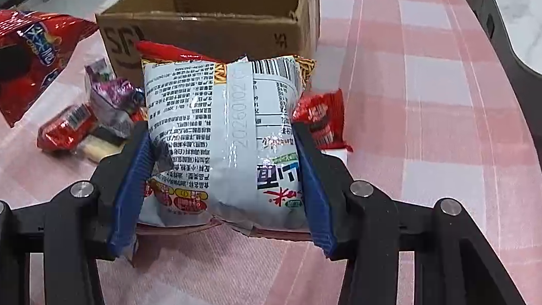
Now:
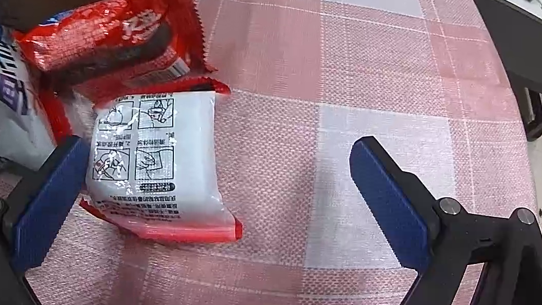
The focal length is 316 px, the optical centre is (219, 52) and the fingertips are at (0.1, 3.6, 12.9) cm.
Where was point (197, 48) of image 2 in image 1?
[339, 127]
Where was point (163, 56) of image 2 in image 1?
[324, 130]
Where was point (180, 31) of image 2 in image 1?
[333, 117]
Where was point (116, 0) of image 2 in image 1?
[306, 98]
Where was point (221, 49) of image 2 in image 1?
[348, 128]
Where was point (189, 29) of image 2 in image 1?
[338, 116]
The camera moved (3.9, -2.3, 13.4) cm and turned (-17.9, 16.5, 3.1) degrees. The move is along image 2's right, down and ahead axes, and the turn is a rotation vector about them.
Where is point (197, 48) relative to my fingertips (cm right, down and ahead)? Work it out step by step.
In image 1: (339, 127)
Lens distortion: too large to triangulate
Depth ≈ 15.6 cm
Right of the camera = (x - centre x) × depth / focal length = (197 - 219) × 15.6 / 316 = -1.1 cm
Down from the camera = (y - centre y) × depth / focal length = (48 - 52) × 15.6 / 316 = -0.2 cm
Offset = (right, down, depth) - fingertips = (-1.1, -0.2, 15.6) - (0.1, 3.6, 12.9) = (-1.2, -3.8, 2.7) cm
Is that point where the fingertips would close? no
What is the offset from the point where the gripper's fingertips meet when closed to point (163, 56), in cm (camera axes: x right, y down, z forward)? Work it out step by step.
In image 1: (324, 130)
Lens distortion: too large to triangulate
Depth ≈ 14.4 cm
Right of the camera = (x - centre x) × depth / focal length = (163 - 219) × 14.4 / 316 = -2.6 cm
Down from the camera = (y - centre y) × depth / focal length = (56 - 52) × 14.4 / 316 = 0.2 cm
Offset = (right, down, depth) - fingertips = (-2.6, 0.2, 14.4) - (0.1, 3.6, 12.9) = (-2.7, -3.4, 1.5) cm
Is that point where the fingertips would close? no
